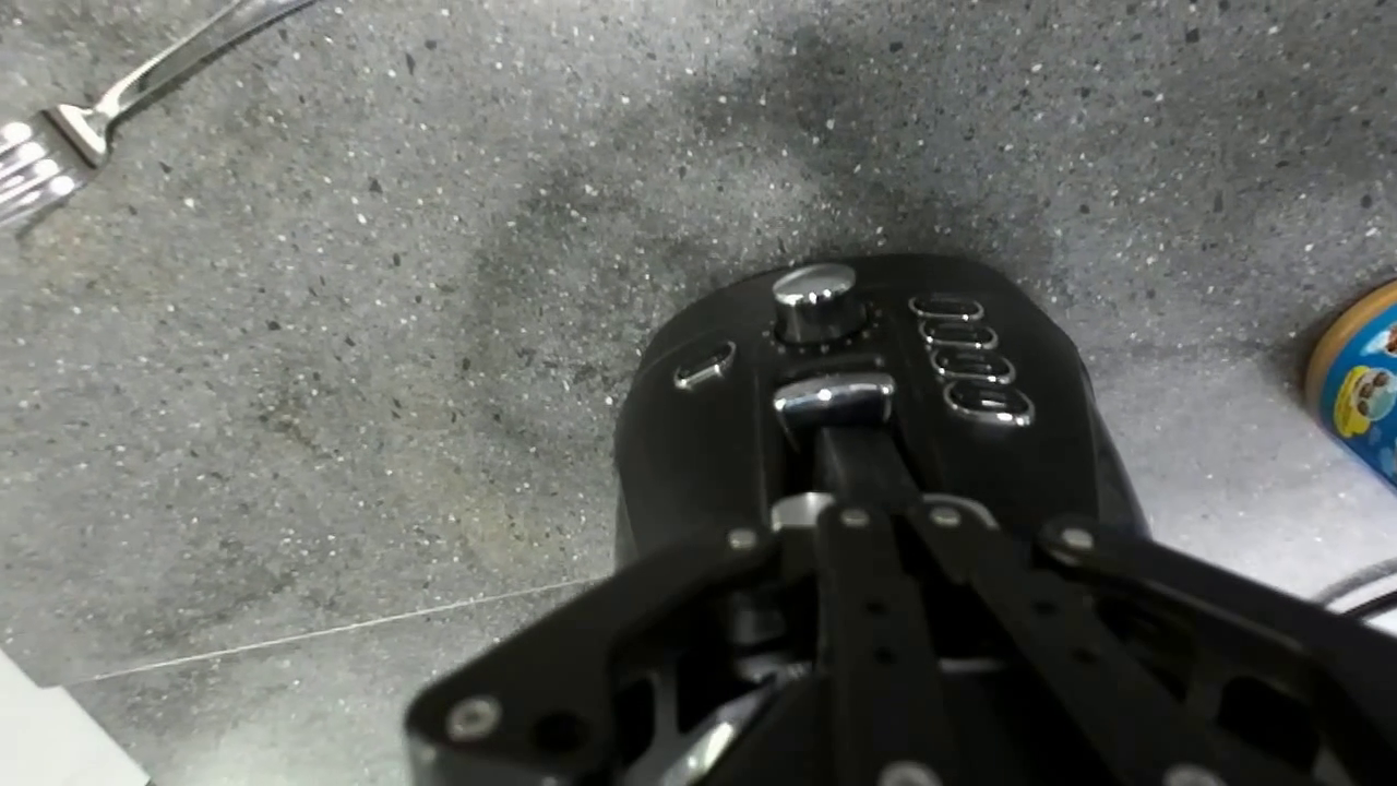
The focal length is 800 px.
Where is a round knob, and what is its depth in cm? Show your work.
Location: (816, 304)
Opposite edges: (776, 307), (857, 300)
Apparent size = √((857 − 776)² + (307 − 300)²) = 81 px
True size ≈ 2.2 cm
Distance = focal length × true size / apparent size = 800 × 2.2 / 81 = 21.7 cm
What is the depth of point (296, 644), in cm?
39.0
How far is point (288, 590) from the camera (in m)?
0.370
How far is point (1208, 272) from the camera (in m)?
0.283
